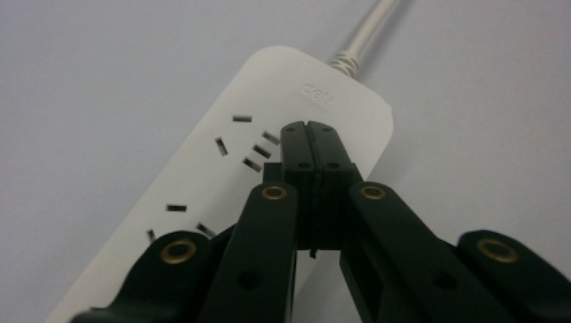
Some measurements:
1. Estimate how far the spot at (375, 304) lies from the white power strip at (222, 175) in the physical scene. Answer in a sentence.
The straight-line distance between the white power strip at (222, 175) and the spot at (375, 304) is 6.8 centimetres.
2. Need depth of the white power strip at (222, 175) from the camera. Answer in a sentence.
From the viewpoint of this photo, the white power strip at (222, 175) is 10.9 centimetres away.
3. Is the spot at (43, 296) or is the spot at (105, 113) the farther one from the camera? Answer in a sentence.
For the spot at (43, 296) versus the spot at (105, 113), the deeper object is the spot at (105, 113).
